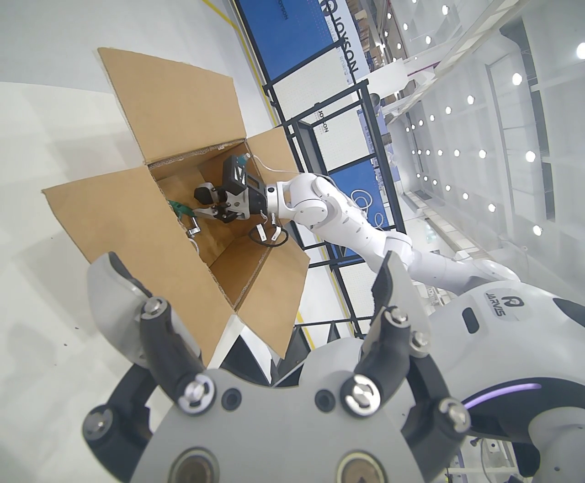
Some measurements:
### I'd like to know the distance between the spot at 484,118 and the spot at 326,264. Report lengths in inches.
190.4 in.

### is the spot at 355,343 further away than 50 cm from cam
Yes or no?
Yes.

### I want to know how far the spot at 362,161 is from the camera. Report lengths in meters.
2.904 m.

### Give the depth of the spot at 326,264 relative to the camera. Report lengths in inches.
52.7 in.

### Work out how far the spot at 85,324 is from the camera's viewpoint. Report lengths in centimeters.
28.5 cm.

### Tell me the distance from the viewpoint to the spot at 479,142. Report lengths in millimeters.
3983 mm.

